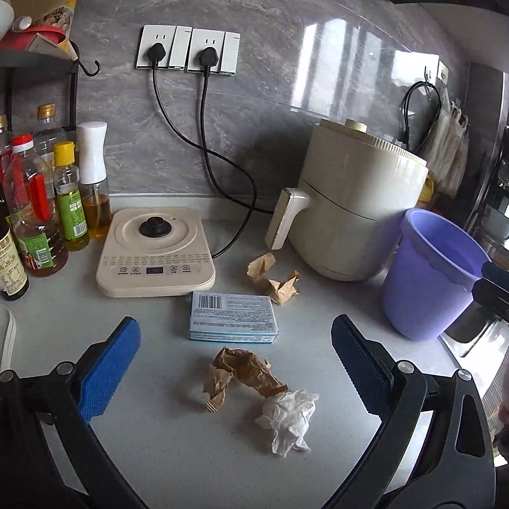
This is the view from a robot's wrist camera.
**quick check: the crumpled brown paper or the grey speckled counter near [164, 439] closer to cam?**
The grey speckled counter

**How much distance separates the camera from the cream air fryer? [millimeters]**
Around 319 millimetres

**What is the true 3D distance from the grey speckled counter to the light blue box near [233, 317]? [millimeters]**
Around 165 millimetres

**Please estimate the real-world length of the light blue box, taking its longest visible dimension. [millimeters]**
Around 106 millimetres

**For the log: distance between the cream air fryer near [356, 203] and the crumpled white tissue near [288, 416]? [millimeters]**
Around 294 millimetres

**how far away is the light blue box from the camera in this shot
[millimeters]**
Around 285 millimetres

